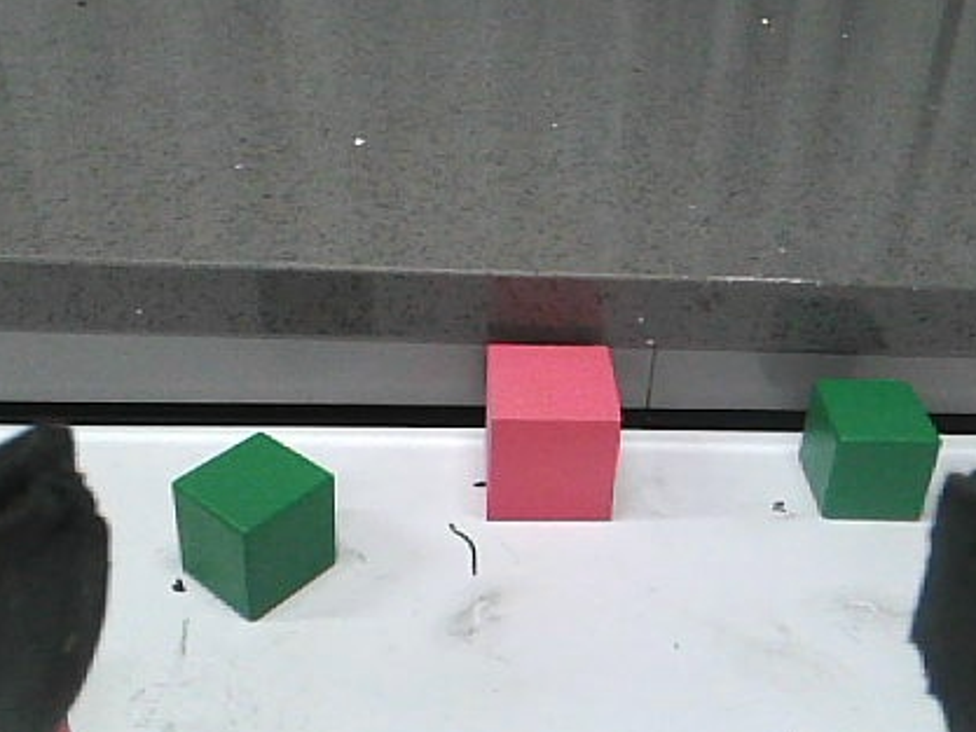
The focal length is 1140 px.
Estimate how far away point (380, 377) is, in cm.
58.2
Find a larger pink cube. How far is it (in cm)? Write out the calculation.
Location: (551, 394)
Endpoints: (553, 347), (553, 518)
Span in the image = 518 − 347 = 171 px
Actual span ≈ 8.0 cm
Depth = focal length × actual span ÷ span in the image = 1140 × 8.0 ÷ 171 = 53.3 cm
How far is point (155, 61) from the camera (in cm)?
76.4
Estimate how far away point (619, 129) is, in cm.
71.4
